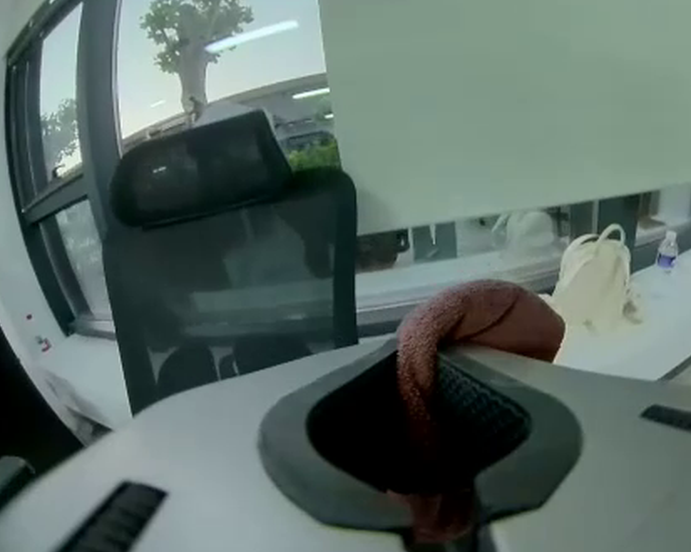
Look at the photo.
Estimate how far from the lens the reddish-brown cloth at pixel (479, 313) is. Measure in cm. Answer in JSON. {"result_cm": 10.5}
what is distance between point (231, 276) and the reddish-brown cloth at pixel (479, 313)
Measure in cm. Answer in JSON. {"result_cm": 41.4}
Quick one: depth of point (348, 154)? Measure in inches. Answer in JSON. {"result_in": 19.1}
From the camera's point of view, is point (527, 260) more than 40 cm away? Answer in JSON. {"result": true}
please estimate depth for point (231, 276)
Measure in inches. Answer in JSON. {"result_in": 17.1}
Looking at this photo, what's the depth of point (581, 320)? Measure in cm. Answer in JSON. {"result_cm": 52.6}
